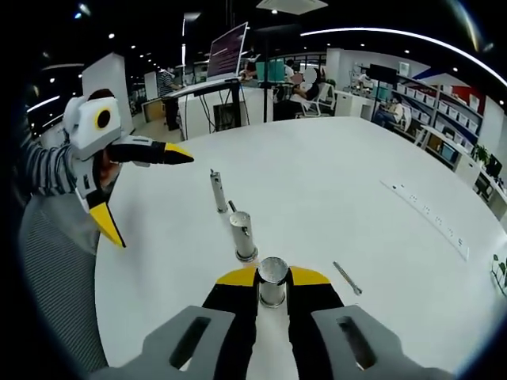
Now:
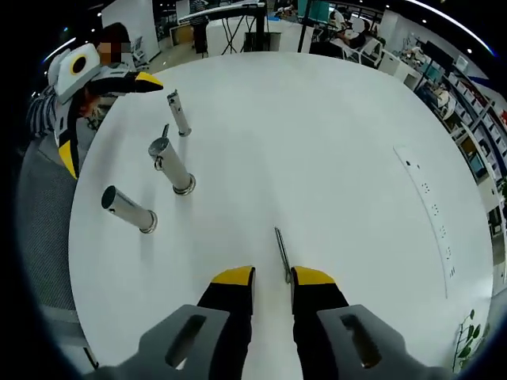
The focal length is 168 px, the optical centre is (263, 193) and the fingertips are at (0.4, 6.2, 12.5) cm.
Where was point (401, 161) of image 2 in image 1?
[388, 188]
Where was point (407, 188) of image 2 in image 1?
[399, 205]
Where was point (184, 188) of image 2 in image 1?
[249, 255]
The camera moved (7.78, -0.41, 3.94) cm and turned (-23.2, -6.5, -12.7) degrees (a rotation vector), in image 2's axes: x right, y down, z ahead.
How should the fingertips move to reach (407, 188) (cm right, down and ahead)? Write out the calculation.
In image 1: (399, 205)
Lens distortion: too large to triangulate
Estimated depth ≈ 17.9 cm
Right of the camera ≈ 21.2 cm
Down from the camera ≈ -0.7 cm
From the fingertips = (right, down, depth) - fingertips = (21.2, -0.7, 17.9) - (0.4, 6.2, 12.5) = (20.8, -6.9, 5.4) cm
Would the fingertips close on that exact spot? no
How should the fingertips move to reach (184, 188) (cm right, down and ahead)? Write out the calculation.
In image 1: (249, 255)
Lens distortion: too large to triangulate
Estimated depth ≈ 15.3 cm
Right of the camera ≈ -7.8 cm
Down from the camera ≈ -0.6 cm
From the fingertips = (right, down, depth) - fingertips = (-7.8, -0.6, 15.3) - (0.4, 6.2, 12.5) = (-8.2, -6.8, 2.8) cm
Would the fingertips close on that exact spot? no
